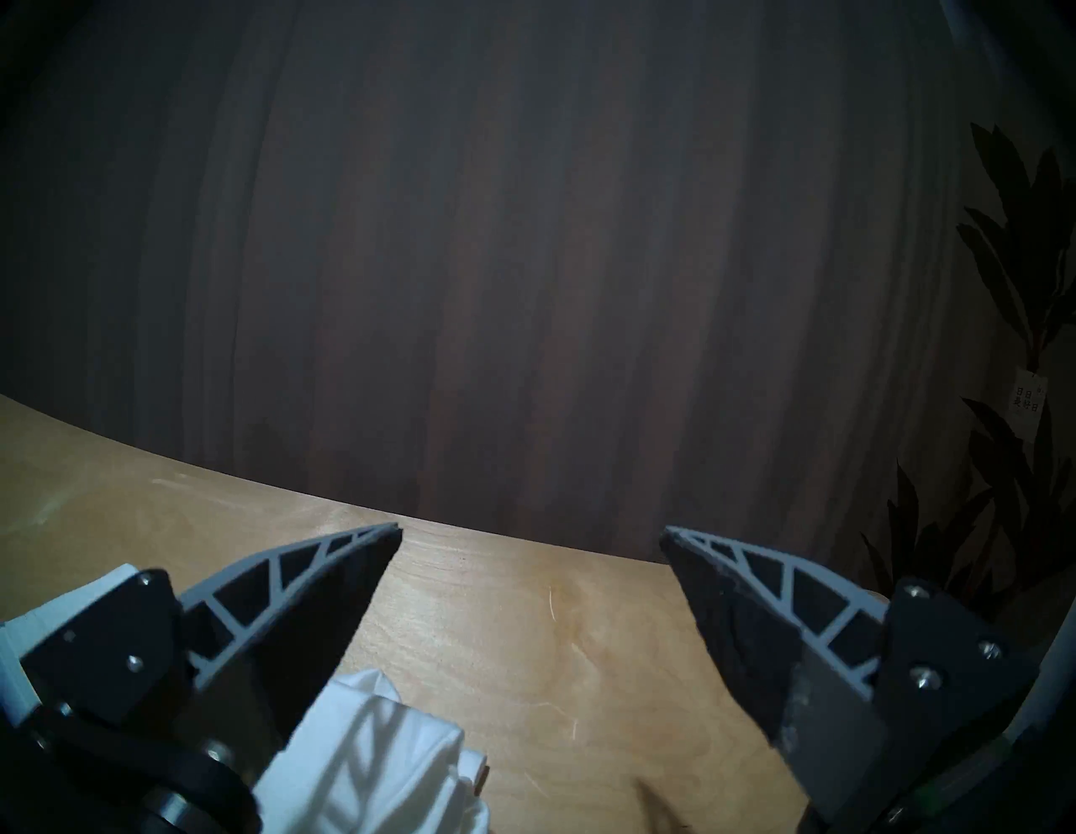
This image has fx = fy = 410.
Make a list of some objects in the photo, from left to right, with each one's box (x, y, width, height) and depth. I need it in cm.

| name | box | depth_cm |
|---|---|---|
| gray curtain | [0, 0, 996, 573] | 78.4 |
| white cloth | [0, 565, 490, 269] | 9.8 |

